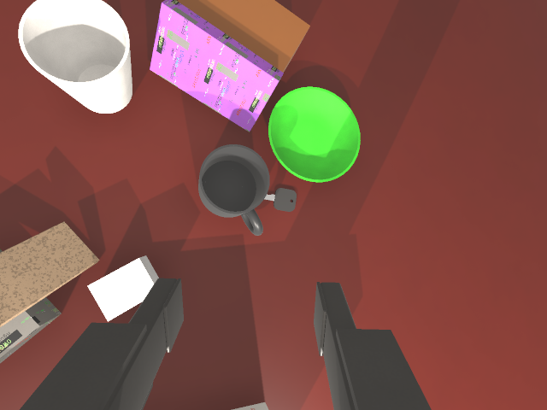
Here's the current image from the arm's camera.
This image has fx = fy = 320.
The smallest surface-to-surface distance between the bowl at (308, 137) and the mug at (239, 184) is 3 cm.
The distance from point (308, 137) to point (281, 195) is 8 cm.
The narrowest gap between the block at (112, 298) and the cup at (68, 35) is 16 cm.
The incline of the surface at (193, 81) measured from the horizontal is 63 deg.
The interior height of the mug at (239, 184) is 6 cm.
